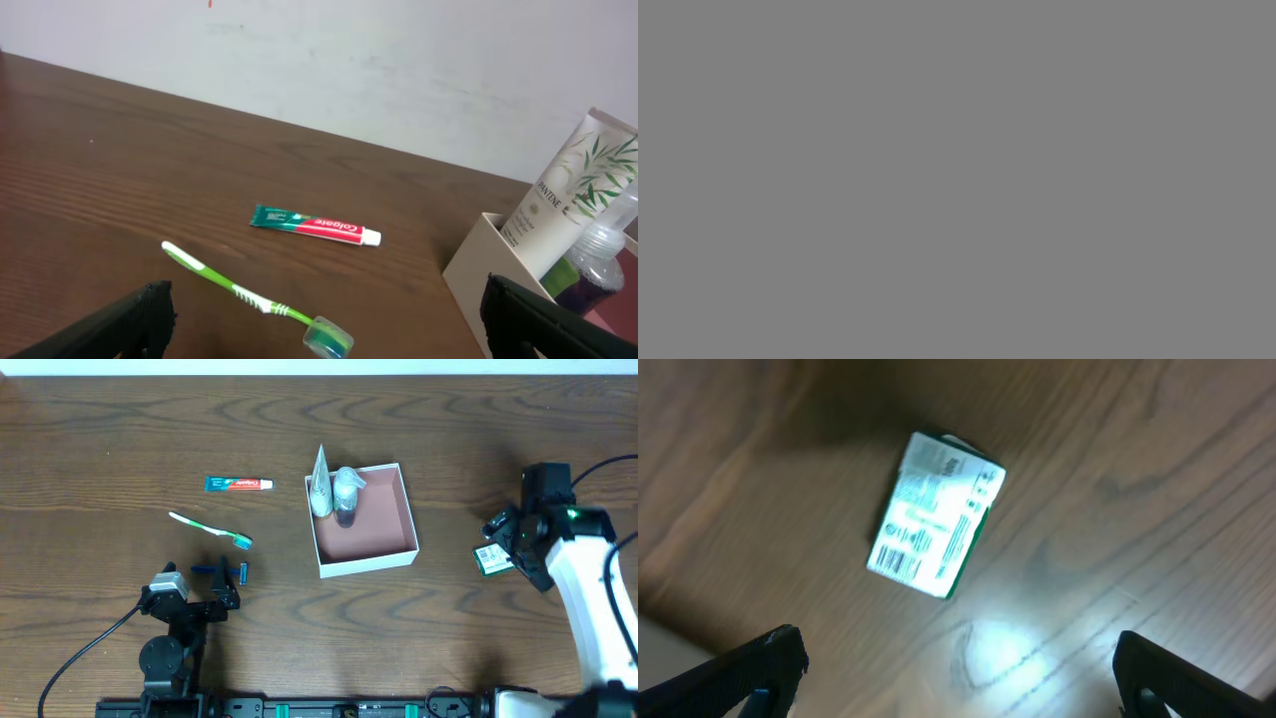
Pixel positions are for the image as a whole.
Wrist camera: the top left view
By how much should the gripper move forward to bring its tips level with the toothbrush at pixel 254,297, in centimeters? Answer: 13.3 centimeters
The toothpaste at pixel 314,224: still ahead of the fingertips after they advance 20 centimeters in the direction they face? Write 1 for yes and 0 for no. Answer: 1
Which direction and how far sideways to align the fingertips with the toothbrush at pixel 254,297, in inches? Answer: 2.2 inches left
